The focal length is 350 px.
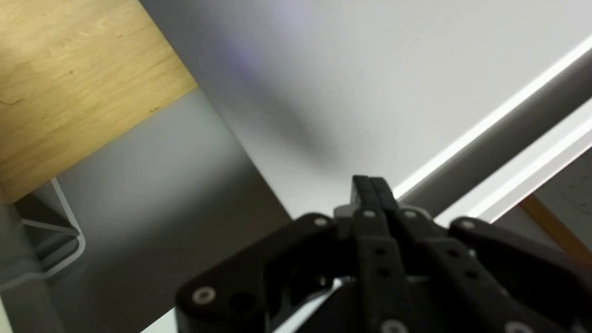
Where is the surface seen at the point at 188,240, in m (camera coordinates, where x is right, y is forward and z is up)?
(-0.319, 1.038, -0.219)

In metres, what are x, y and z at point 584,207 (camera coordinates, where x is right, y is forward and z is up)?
(0.868, 1.050, -0.124)

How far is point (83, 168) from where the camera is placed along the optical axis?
1167 millimetres

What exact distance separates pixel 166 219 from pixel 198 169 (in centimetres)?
17.8

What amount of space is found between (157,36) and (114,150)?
0.486 meters

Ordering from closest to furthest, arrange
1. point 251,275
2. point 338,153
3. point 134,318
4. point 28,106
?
point 251,275 < point 338,153 < point 28,106 < point 134,318

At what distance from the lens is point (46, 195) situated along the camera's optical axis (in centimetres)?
112.9

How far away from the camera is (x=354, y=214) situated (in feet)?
0.430

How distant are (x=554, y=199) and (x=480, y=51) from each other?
114.5 centimetres

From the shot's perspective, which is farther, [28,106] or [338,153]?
[28,106]

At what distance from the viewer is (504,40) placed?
0.644 feet

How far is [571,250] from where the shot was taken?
40.89 inches

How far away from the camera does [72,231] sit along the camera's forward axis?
110.9 cm

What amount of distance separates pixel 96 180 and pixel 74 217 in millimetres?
134

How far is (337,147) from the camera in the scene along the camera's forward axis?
0.195 metres

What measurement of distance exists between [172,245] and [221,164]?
28.4 centimetres

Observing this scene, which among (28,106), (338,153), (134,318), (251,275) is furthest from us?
(134,318)

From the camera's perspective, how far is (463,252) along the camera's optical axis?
0.099 m

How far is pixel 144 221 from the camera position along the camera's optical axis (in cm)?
108.3

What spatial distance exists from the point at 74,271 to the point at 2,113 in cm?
58.0

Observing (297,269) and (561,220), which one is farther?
(561,220)

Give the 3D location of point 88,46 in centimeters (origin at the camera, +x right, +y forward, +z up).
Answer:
(-43.8, 74.4, 25.4)

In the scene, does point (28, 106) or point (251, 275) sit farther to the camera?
point (28, 106)
